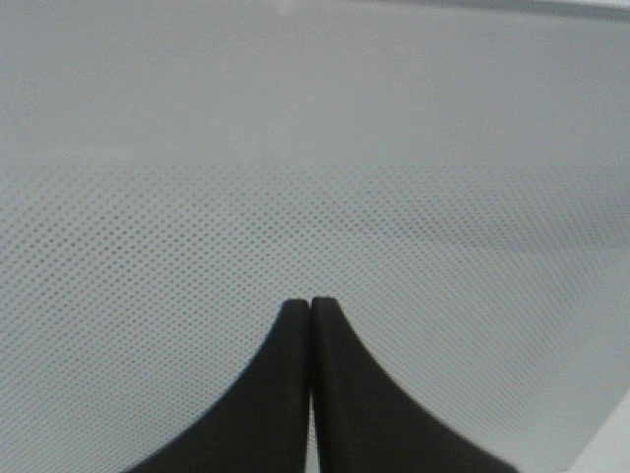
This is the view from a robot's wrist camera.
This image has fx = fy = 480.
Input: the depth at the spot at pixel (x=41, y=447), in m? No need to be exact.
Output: That's 0.25 m.
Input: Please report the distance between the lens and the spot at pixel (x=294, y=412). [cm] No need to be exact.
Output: Roughly 7 cm from the viewpoint.
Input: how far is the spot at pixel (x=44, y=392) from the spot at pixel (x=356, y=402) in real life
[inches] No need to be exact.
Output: It's about 8 in.
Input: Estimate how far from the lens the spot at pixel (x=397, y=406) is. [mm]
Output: Roughly 72 mm.
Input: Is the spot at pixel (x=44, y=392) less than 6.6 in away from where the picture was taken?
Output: No.
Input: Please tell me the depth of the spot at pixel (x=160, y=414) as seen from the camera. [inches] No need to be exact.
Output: 10 in from the camera.
